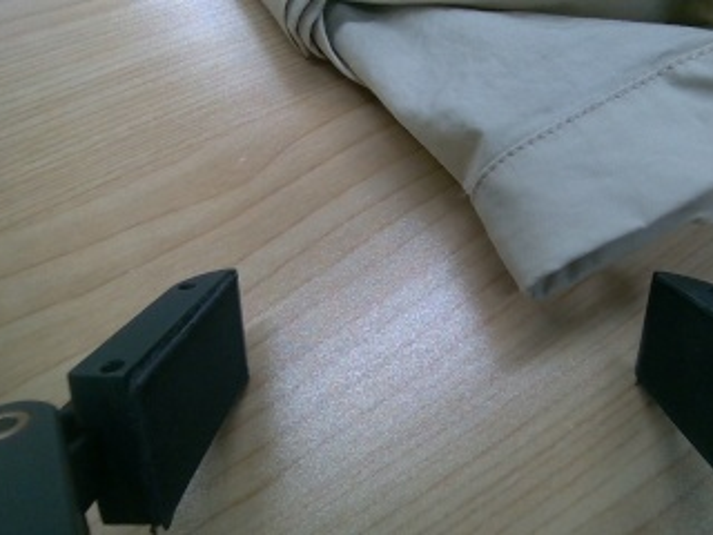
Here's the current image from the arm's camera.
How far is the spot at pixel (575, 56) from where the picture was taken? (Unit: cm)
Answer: 8.7
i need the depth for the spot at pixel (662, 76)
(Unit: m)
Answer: 0.085
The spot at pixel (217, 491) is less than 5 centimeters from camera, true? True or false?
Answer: False.
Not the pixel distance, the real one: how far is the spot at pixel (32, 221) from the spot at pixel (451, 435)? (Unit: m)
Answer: 0.114
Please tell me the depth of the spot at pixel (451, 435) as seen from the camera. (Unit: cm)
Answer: 9.5
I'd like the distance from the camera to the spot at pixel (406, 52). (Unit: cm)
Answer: 10.6
